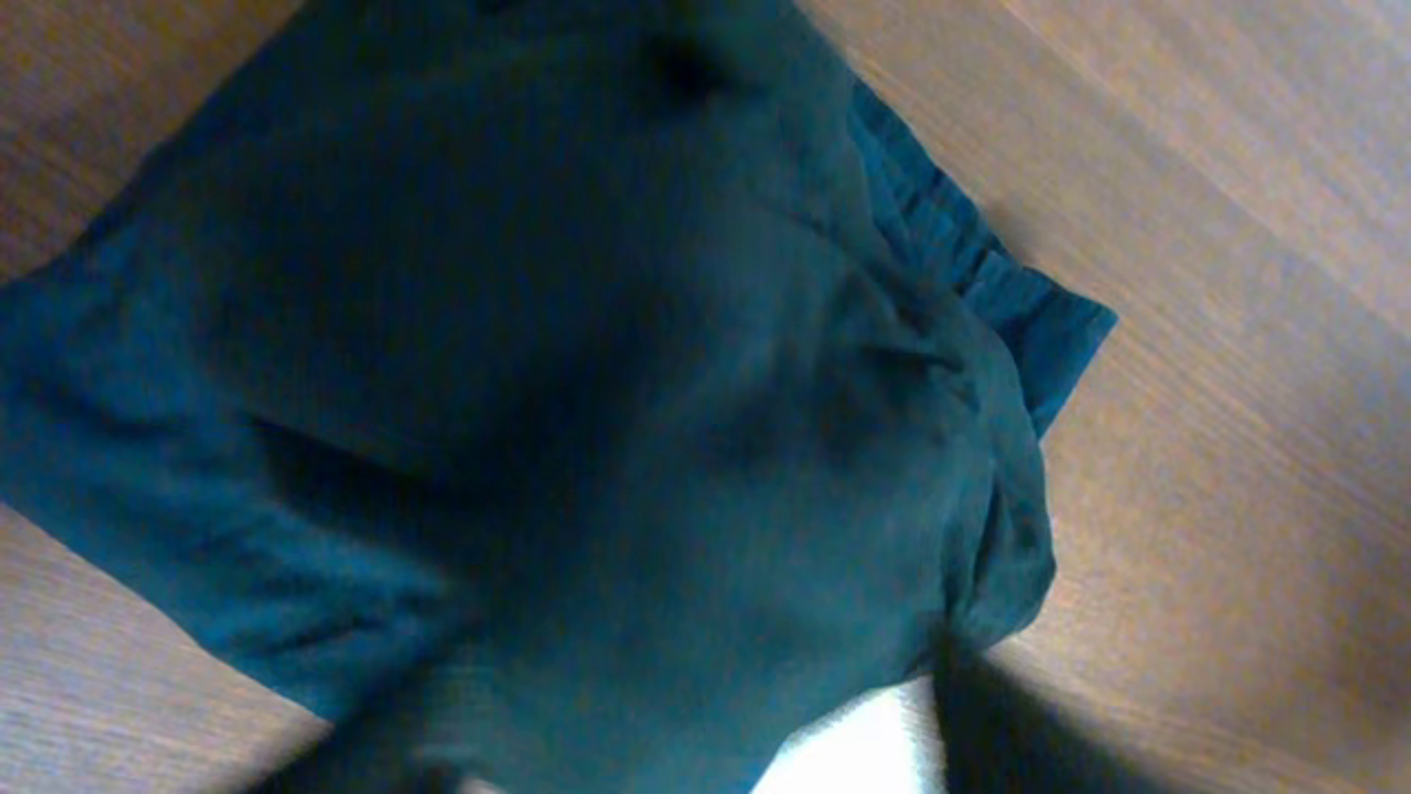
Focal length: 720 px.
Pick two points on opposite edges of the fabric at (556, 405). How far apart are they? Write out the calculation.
Physical span ≈ 27.9 cm
Edges: (224, 87), (856, 693)
Span in the image = √((856 - 224)² + (693 - 87)²) = 876 px
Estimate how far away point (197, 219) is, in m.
0.183
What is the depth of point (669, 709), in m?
0.213
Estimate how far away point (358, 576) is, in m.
0.195
